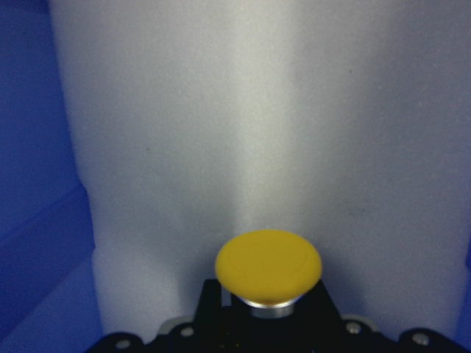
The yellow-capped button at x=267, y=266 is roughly 1.6 in across.
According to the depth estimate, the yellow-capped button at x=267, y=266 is 5.0 in from the camera.
